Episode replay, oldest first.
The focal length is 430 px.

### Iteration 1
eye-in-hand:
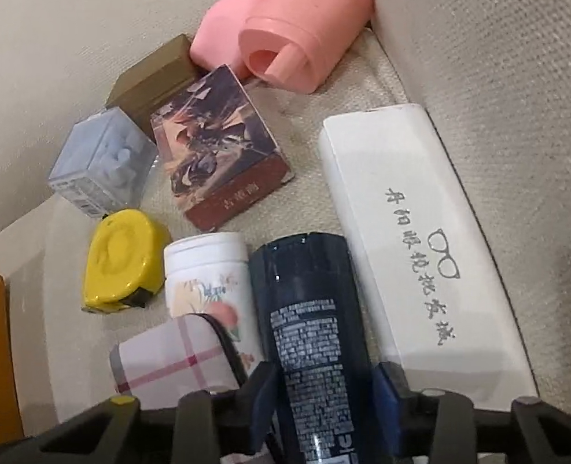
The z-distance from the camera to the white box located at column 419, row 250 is 16 centimetres.
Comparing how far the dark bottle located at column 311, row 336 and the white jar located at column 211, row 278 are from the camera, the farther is the white jar.
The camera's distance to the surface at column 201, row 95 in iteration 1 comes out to 24 centimetres.

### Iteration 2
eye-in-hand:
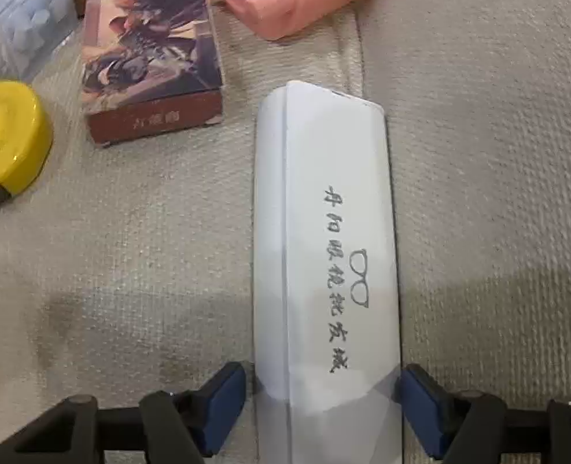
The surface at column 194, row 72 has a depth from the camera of 16 centimetres.

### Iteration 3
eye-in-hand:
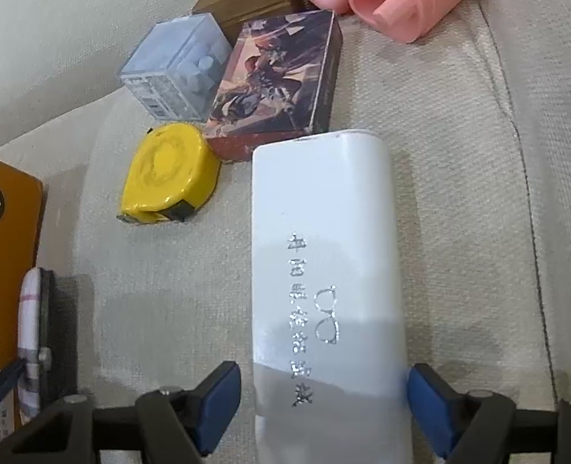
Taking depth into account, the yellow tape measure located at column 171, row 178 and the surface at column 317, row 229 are 10 centimetres apart.

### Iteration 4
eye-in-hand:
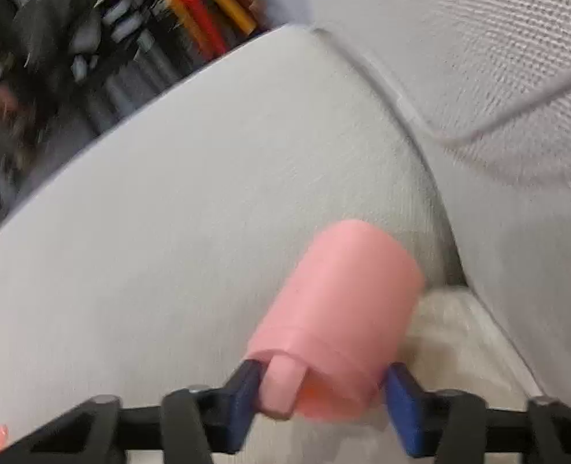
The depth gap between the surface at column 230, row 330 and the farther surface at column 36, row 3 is 110 centimetres.

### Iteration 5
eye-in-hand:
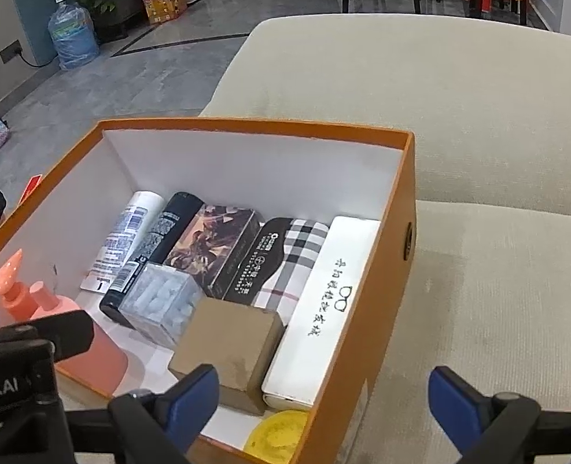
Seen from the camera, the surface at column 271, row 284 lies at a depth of 32 centimetres.
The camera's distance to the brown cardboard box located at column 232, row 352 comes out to 26 centimetres.
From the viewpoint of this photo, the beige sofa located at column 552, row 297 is 30 centimetres away.
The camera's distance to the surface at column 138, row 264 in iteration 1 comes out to 21 centimetres.
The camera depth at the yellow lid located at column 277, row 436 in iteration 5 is 23 centimetres.
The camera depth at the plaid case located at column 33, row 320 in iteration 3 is 20 centimetres.
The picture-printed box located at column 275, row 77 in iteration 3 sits 21 centimetres from the camera.
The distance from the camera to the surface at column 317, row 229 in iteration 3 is 14 centimetres.
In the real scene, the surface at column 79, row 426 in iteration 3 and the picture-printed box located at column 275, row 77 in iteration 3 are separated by 19 centimetres, point to point.
